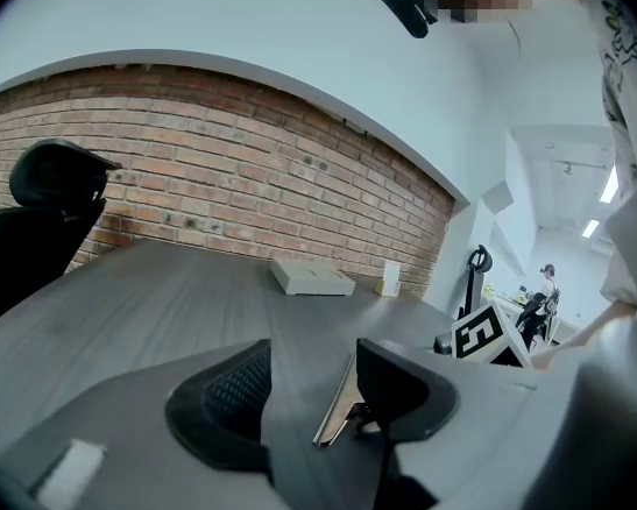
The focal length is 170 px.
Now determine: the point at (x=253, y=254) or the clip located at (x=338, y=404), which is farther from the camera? The point at (x=253, y=254)
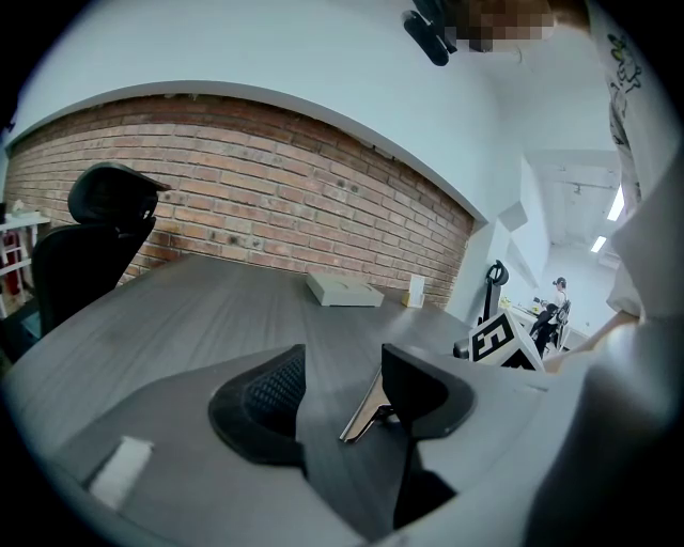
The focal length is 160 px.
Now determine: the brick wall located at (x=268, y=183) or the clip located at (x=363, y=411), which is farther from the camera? The brick wall
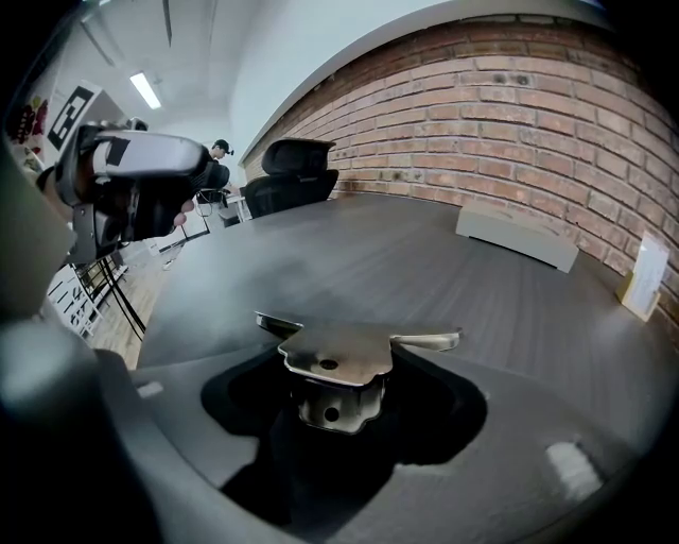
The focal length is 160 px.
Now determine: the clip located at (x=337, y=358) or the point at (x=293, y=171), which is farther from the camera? The point at (x=293, y=171)
